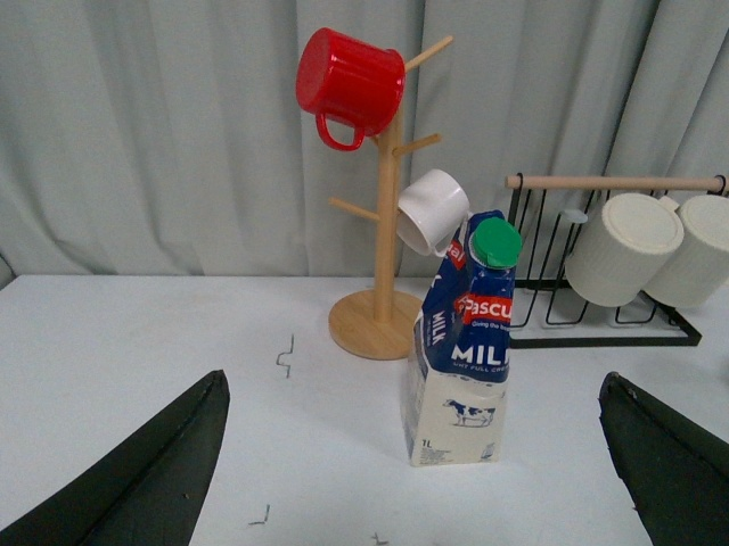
> Consider two claims. First: the cap seen at (497, 241) is farther from the lens than the cup. Second: the cup is farther from the lens than the cap seen at (497, 241). Which one is correct, the second claim or the first claim?
the second claim
> Would pulling the cap seen at (497, 241) toward the red mug mean dragging it to the right in the image?
no
> First claim: the cup is not nearer the camera than the cap seen at (497, 241). Second claim: the cap seen at (497, 241) is not nearer the camera than the cup. Which is accurate, the second claim or the first claim?
the first claim
> If a reach ended at the red mug instead of the cap seen at (497, 241), which way must the arm go to fix it, right or left?
right
> Which direction, left or right, do you sweep the cup to get it farther from the gripper, as the camera sees it?
right
